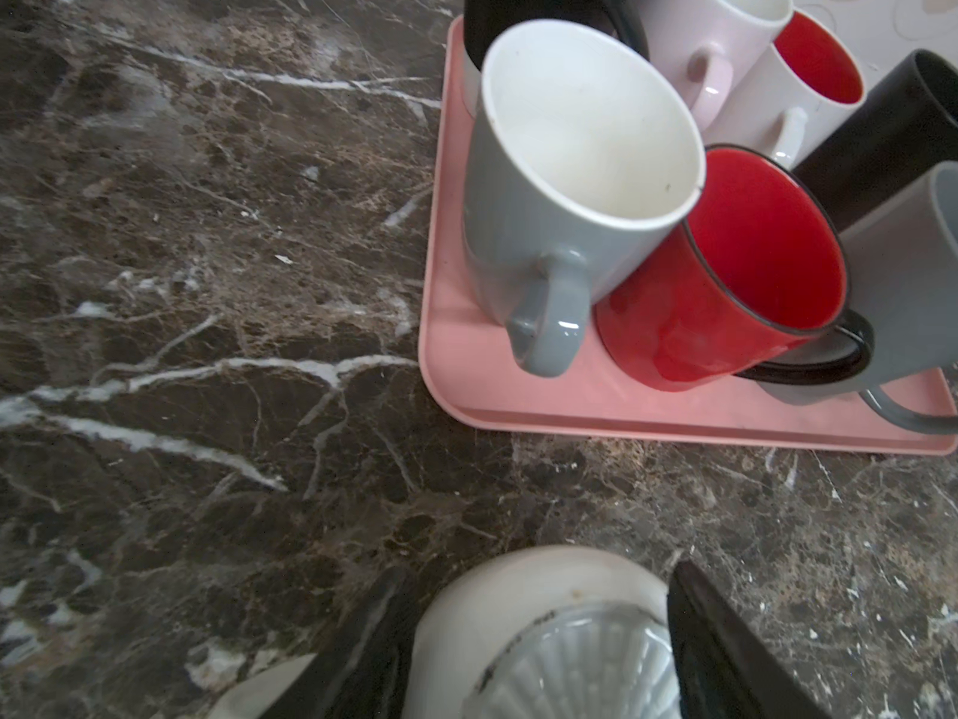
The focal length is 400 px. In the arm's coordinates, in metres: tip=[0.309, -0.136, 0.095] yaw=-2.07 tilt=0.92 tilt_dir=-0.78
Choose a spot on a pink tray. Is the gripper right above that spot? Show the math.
Pink tray: at (594, 400)
Going straight down, the gripper lands at: (539, 586)
Offset right in the image ≈ 0.060 m
Offset up in the image ≈ 0.074 m
Image right, in the arm's axes = (cos(yaw), sin(yaw)) = (cos(-2.07), sin(-2.07)) = (-0.479, -0.878)
Image up, in the arm's axes = (-sin(yaw), cos(yaw)) = (0.878, -0.479)
Move = offset right × image right + offset up × image up = 0.060 × (-0.479, -0.878) + 0.074 × (0.878, -0.479) = (0.036, -0.088) m
Goal = tip + move = (0.309, -0.136) + (0.036, -0.088) = (0.345, -0.224) m
Length of the move = √(0.036² + (-0.088)²) = 0.095 m
Lined up (within 0.02 m)? 0.095 ≥ 0.02, so no
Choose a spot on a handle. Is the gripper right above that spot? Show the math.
Handle: at (546, 325)
Going straight down, the gripper lands at: (539, 586)
Offset right in the image ≈ 0.001 m
Offset up in the image ≈ 0.063 m
Image right, in the arm's axes = (cos(yaw), sin(yaw)) = (cos(-2.07), sin(-2.07)) = (-0.479, -0.878)
Image up, in the arm's axes = (-sin(yaw), cos(yaw)) = (0.878, -0.479)
Move = offset right × image right + offset up × image up = 0.001 × (-0.479, -0.878) + 0.063 × (0.878, -0.479) = (0.055, -0.031) m
Goal = tip + move = (0.309, -0.136) + (0.055, -0.031) = (0.364, -0.167) m
Length of the move = √(0.055² + (-0.031)²) = 0.063 m
Lined up (within 0.02 m)? 0.063 ≥ 0.02, so no
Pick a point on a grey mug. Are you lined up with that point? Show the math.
Grey mug: at (953, 263)
Going straight down, the gripper lands at: (539, 586)
Offset right in the image ≈ 0.161 m
Offset up in the image ≈ 0.102 m
Image right, in the arm's axes = (cos(yaw), sin(yaw)) = (cos(-2.07), sin(-2.07)) = (-0.479, -0.878)
Image up, in the arm's axes = (-sin(yaw), cos(yaw)) = (0.878, -0.479)
Move = offset right × image right + offset up × image up = 0.161 × (-0.479, -0.878) + 0.102 × (0.878, -0.479) = (0.012, -0.190) m
Goal = tip + move = (0.309, -0.136) + (0.012, -0.190) = (0.321, -0.326) m
Length of the move = √(0.012² + (-0.190)²) = 0.190 m
Lined up (within 0.02 m)? 0.190 ≥ 0.02, so no
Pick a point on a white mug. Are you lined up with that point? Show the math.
White mug: at (802, 91)
Going straight down, the gripper lands at: (539, 586)
Offset right in the image ≈ 0.163 m
Offset up in the image ≈ 0.236 m
Image right, in the arm's axes = (cos(yaw), sin(yaw)) = (cos(-2.07), sin(-2.07)) = (-0.479, -0.878)
Image up, in the arm's axes = (-sin(yaw), cos(yaw)) = (0.878, -0.479)
Move = offset right × image right + offset up × image up = 0.163 × (-0.479, -0.878) + 0.236 × (0.878, -0.479) = (0.129, -0.256) m
Goal = tip + move = (0.309, -0.136) + (0.129, -0.256) = (0.438, -0.392) m
Length of the move = √(0.129² + (-0.256)²) = 0.287 m
Lined up (within 0.02 m)? 0.287 ≥ 0.02, so no
